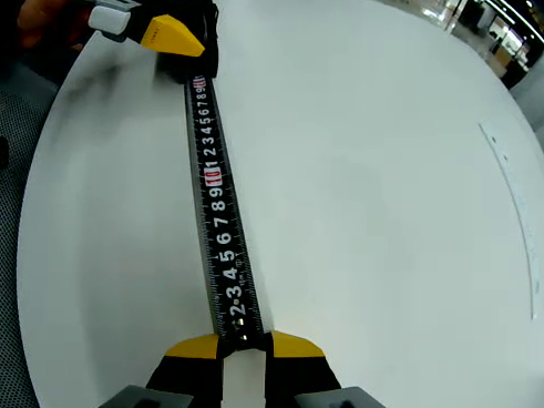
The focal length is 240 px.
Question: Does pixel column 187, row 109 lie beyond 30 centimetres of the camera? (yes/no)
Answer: no

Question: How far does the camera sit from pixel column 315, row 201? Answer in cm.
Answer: 15.5 centimetres

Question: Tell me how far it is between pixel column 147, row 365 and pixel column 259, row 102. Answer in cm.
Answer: 21.1 centimetres

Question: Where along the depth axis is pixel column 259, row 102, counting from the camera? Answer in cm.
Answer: 18.2 centimetres

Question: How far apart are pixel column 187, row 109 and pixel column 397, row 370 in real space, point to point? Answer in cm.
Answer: 25.1 centimetres

